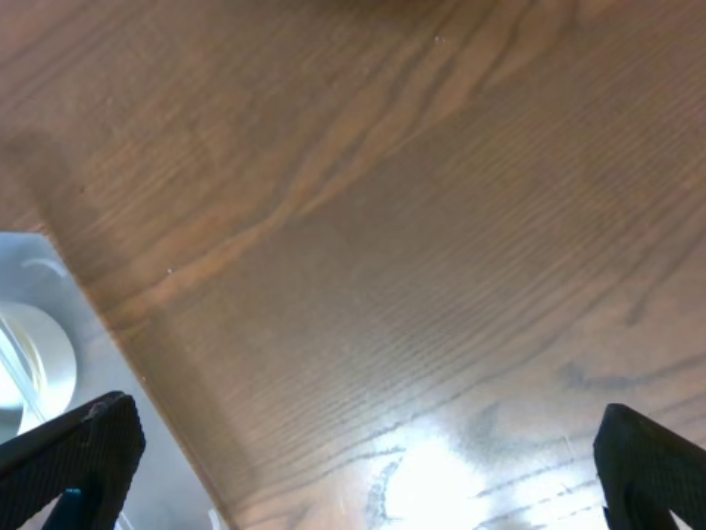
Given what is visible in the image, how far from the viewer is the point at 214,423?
0.36m

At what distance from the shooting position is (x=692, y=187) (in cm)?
28.6

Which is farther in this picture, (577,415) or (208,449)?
(208,449)

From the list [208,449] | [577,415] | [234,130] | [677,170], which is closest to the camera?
[677,170]

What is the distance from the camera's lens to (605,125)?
29.2 centimetres

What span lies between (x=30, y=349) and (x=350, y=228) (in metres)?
0.24

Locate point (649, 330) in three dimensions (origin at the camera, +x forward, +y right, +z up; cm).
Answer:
(29.9, 18.9, -4.2)

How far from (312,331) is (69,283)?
19.9 centimetres

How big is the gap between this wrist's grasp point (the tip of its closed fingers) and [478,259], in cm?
23.8

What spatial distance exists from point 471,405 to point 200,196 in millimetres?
242

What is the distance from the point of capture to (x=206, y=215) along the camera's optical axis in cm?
34.9

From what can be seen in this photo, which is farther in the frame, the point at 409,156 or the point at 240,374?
the point at 240,374

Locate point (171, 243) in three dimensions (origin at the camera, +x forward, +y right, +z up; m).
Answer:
(0.357, -0.135, 0.016)

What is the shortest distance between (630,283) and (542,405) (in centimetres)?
9.8

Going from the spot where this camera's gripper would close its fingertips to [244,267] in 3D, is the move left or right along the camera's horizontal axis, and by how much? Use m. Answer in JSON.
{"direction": "left", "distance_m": 0.080}

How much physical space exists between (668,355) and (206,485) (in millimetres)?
342

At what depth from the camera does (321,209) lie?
332mm

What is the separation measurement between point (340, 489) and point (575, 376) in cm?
18.5

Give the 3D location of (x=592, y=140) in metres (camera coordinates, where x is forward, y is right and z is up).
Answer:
(0.295, 0.150, 0.078)

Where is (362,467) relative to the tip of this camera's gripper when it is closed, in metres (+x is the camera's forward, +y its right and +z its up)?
(0.250, 0.005, -0.112)

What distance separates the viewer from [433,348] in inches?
12.85

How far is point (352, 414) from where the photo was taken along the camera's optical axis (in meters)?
0.34

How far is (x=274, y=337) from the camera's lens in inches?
13.70

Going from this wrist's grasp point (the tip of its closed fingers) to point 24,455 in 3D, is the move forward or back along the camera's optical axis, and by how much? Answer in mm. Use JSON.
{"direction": "back", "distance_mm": 22}

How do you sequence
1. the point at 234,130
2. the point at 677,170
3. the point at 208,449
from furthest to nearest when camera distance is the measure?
the point at 208,449
the point at 234,130
the point at 677,170

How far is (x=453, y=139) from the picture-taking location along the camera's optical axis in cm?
31.1
